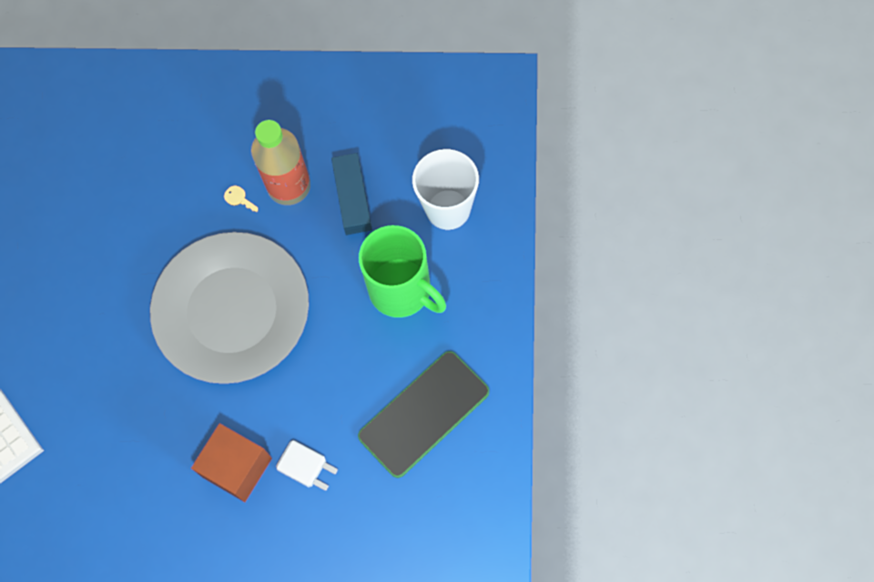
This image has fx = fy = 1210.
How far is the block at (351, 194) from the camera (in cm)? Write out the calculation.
Actual size: about 10.3 cm
Opposite edges: (344, 156), (358, 232)
Size in the image = sqrt((358 - 344)^2 + (232 - 156)^2) = 77 px
Depth = focal length * actual size / size in the image = 1210 * 10.3 / 77 = 161.9 cm
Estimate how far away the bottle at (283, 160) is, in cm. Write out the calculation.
Actual size: about 5.5 cm
Opposite edges: (258, 170), (301, 154)
Size in the image = sqrt((301 - 258)^2 + (170 - 154)^2) = 46 px
Depth = focal length * actual size / size in the image = 1210 * 5.5 / 46 = 144.7 cm
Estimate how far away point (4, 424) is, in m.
1.456
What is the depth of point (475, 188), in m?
1.450
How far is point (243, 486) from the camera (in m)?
1.388
